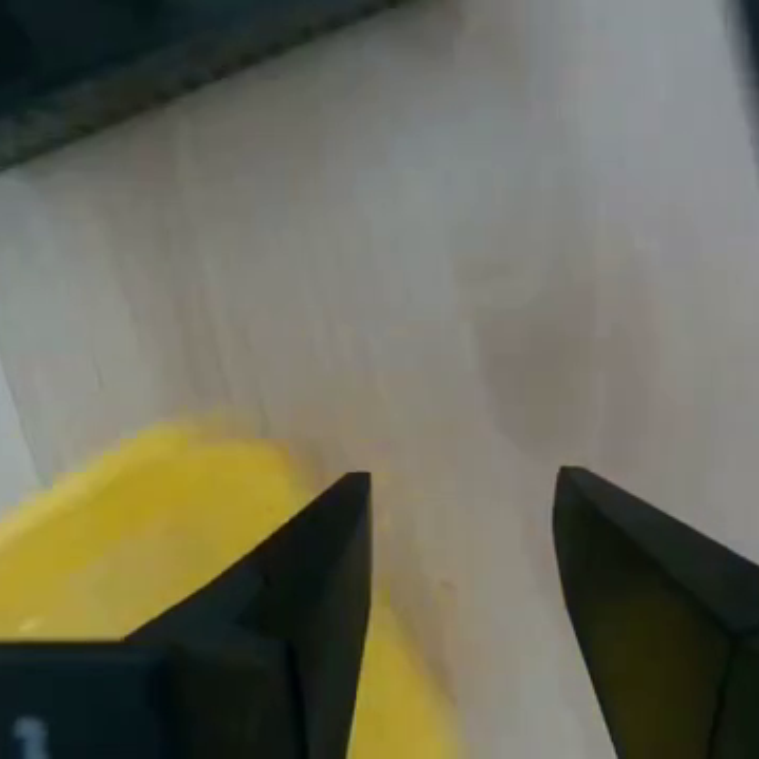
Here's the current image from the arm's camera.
**Which way should the camera pan to bring the yellow basket located at (117,540) to the centre of the view, left or right?**
left

**Would nudging the camera rightward bring the yellow basket located at (117,540) closer to the middle of the view?**
no

